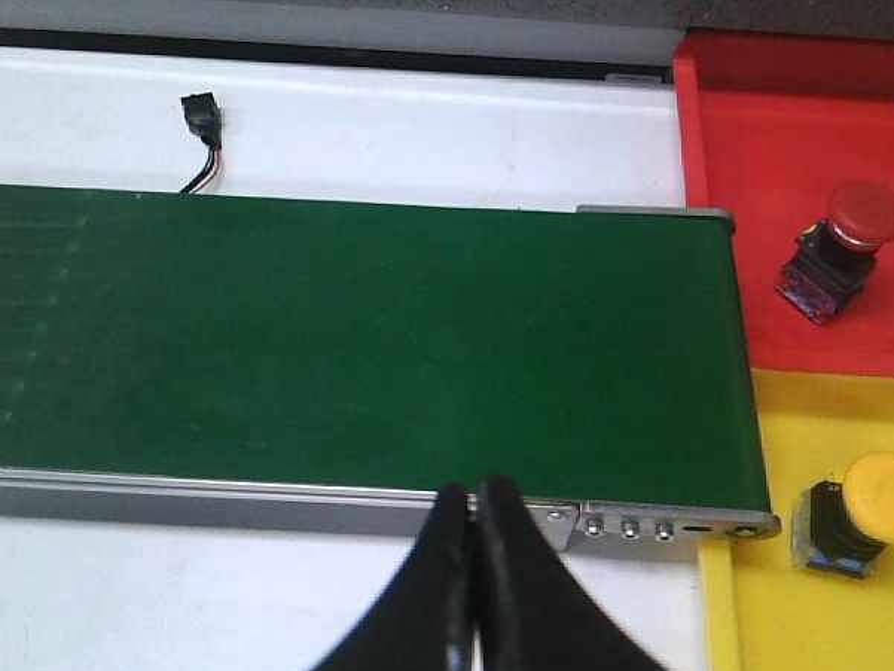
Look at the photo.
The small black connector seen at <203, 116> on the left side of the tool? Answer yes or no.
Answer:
Yes.
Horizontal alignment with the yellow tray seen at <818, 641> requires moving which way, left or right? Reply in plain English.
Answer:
With the gripper as reference, the yellow tray seen at <818, 641> sits to the right.
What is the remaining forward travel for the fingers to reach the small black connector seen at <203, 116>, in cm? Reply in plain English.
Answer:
Ignoring sideways offset, the small black connector seen at <203, 116> is ahead of the fingertips along the tool axis by 40 cm.
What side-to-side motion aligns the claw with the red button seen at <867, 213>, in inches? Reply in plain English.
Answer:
Lining my fingers up with the red button seen at <867, 213> takes a sideways move of 7 in to the right.
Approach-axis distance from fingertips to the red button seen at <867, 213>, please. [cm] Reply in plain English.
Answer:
Only counting the approach direction, the red button seen at <867, 213> is forward of the fingertip plane by 26 cm.
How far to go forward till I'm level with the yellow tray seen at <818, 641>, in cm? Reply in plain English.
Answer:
The remaining forward travel before the fingers are even with the yellow tray seen at <818, 641> is 16 cm.
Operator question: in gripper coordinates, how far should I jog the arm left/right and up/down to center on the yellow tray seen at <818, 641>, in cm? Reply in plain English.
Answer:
The sideways and vertical offset from the gripper's axis to the yellow tray seen at <818, 641> is 15 cm to the right and 17 cm down.
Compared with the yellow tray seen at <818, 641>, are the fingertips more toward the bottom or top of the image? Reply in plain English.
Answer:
The fingertips are nearer the top of the image than the yellow tray seen at <818, 641>.
